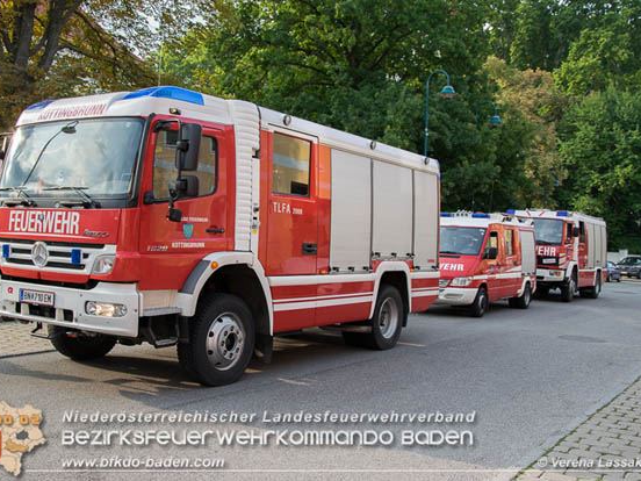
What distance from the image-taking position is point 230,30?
24.9 metres

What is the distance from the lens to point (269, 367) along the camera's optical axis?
8.28m

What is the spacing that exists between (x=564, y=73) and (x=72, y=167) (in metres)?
55.0

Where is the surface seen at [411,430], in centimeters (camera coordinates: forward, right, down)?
(583, 81, 168)

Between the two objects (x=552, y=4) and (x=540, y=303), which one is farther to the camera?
(x=552, y=4)

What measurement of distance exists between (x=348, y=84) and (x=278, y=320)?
19.1 metres

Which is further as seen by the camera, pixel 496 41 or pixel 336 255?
pixel 496 41

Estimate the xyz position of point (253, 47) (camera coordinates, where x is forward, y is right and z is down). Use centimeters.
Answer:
(2635, -269, -779)

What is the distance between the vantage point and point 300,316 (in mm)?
8113

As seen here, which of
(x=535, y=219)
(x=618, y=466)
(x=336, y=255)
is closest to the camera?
(x=618, y=466)

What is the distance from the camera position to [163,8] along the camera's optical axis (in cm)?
1989

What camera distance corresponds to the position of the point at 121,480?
14.3 feet

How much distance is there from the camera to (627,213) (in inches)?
2033

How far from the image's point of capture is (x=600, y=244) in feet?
85.4

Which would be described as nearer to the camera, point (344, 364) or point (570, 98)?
point (344, 364)

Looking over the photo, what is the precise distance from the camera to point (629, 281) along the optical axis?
44.8 meters

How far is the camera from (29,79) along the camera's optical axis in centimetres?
1660

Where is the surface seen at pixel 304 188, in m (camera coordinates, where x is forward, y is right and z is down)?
(8.25, -0.20, -0.65)

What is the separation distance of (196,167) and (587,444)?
14.2ft

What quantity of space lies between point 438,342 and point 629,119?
43.6 m

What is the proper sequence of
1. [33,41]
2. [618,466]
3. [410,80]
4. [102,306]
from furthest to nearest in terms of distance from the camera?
[410,80], [33,41], [102,306], [618,466]

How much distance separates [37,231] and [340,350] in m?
5.02

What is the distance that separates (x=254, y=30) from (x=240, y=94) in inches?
103
